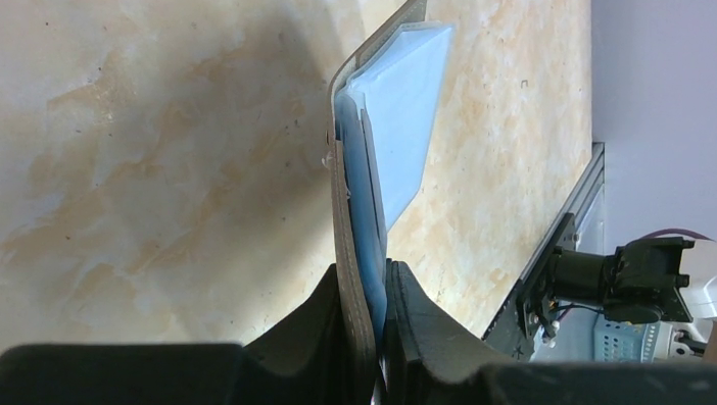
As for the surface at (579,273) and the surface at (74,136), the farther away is the surface at (579,273).
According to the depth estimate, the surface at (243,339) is 0.198 m from the camera.
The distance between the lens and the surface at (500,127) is 0.398 m.
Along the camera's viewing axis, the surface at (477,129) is 0.363 m out.
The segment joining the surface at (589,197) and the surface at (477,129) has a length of 0.433 m.
